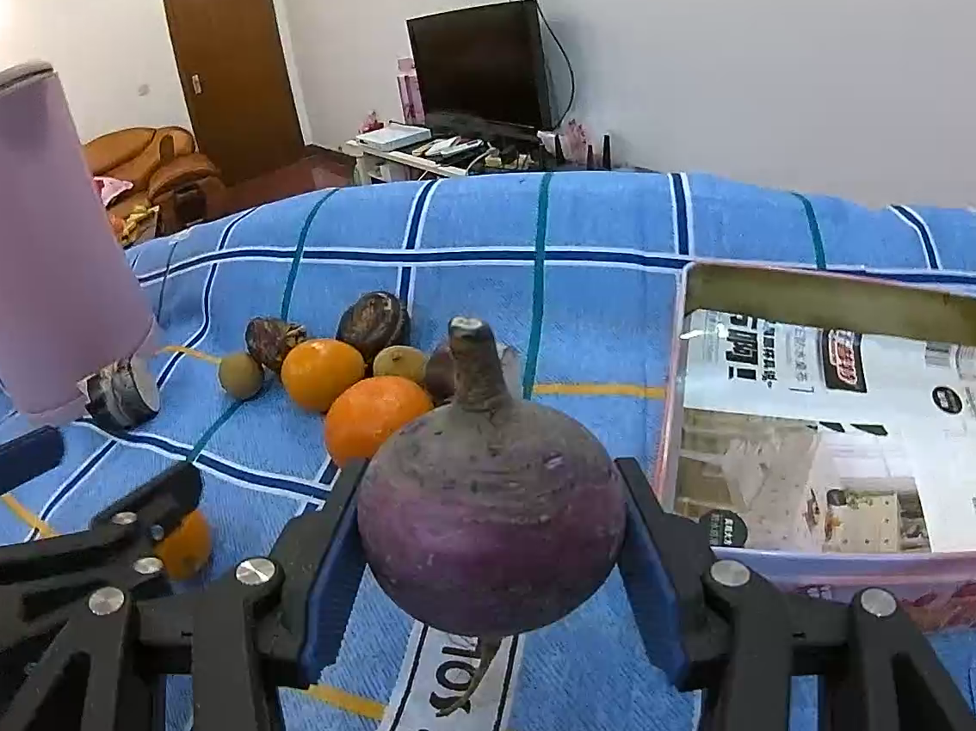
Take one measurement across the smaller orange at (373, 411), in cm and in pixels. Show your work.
Actual span ≈ 4.4 cm
Endpoints: (327, 448), (412, 382)
Apparent span = sqrt((412 - 327)^2 + (448 - 382)^2) = 108 px
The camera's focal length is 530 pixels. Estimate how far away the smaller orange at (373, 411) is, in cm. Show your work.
Distance from the camera = focal length * actual span / apparent span = 530 * 4.4 / 108 = 21.6 cm
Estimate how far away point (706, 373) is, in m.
0.231
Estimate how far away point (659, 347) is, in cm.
25.7
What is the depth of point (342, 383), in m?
0.248
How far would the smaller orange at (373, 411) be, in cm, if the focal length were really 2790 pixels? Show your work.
Distance from the camera = focal length * actual span / apparent span = 2790 * 4.4 / 108 = 113.7 cm
